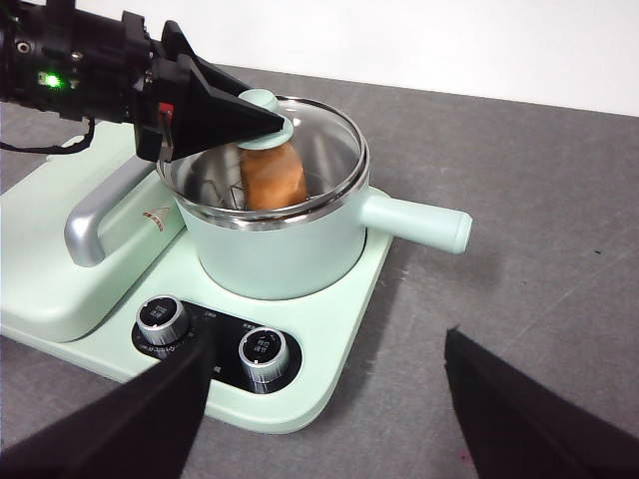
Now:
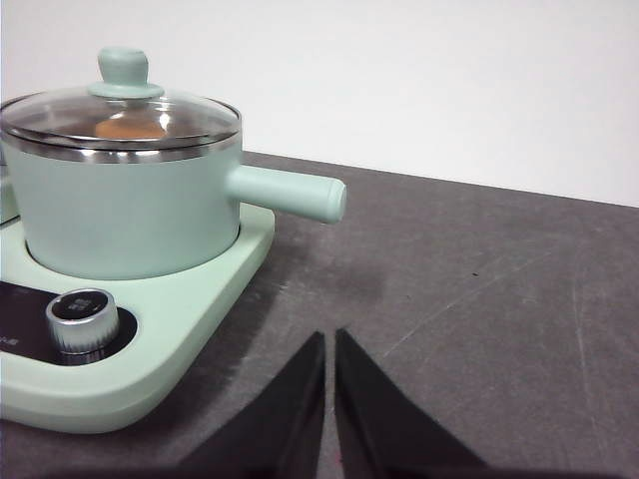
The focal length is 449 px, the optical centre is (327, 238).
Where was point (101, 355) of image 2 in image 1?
[281, 382]
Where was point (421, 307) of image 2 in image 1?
[538, 296]
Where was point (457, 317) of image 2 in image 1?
[574, 309]
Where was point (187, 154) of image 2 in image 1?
[329, 208]
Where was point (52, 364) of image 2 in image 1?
[249, 392]
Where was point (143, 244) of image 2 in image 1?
[295, 276]
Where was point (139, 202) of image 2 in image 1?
[292, 250]
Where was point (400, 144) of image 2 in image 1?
[525, 69]
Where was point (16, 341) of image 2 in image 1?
[219, 369]
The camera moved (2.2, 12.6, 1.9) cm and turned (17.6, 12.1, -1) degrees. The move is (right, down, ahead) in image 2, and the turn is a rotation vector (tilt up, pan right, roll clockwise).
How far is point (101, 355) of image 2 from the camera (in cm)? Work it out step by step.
In image 1: (281, 382)
Lens distortion: small
With the camera's turn undone = (281, 382) rotated by (-17.6, -12.1, 1) degrees = (159, 569)
Parallax in y = 569 - 355 = 214 px
Pixels from centre = 569 - 238 = 331 px
Depth = (focal length × move down - pixels from centre × move ahead) / parallax = (449 × 12.6 - 331 × 1.9) / 214 = (5657.4 - 628.9) / 214 = 5028.5 / 214 = 23.5 cm
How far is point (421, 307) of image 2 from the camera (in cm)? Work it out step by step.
In image 1: (538, 296)
Lens distortion: small
With the camera's turn undone = (538, 296) rotated by (-17.6, -12.1, 1) degrees = (442, 440)
Parallax in y = 440 - 307 = 133 px
Pixels from centre = 440 - 238 = 202 px
Depth = (focal length × move down - pixels from centre × move ahead) / parallax = (449 × 12.6 - 202 × 1.9) / 133 = (5657.4 - 383.8) / 133 = 5273.6 / 133 = 39.7 cm
